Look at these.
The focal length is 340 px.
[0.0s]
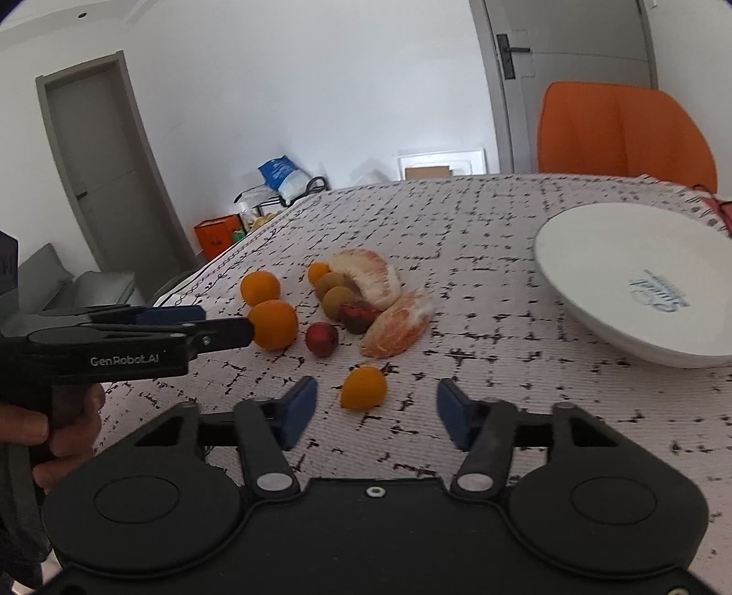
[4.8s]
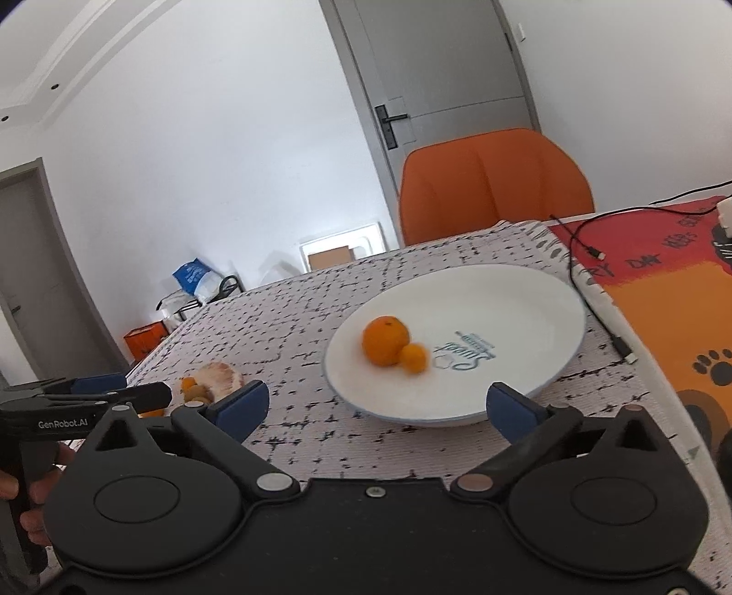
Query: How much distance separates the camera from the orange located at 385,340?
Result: Relative to the camera, the orange located at 385,340 sits at a depth of 274 millimetres.
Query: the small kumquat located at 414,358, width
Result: The small kumquat located at 414,358 is roughly 24 millimetres across.
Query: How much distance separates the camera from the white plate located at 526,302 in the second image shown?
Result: The white plate located at 526,302 in the second image shown lies at roughly 278 millimetres from the camera.
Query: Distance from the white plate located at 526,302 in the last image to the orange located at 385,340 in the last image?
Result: A string stretched from the orange located at 385,340 in the last image to the white plate located at 526,302 in the last image would measure 127 millimetres.
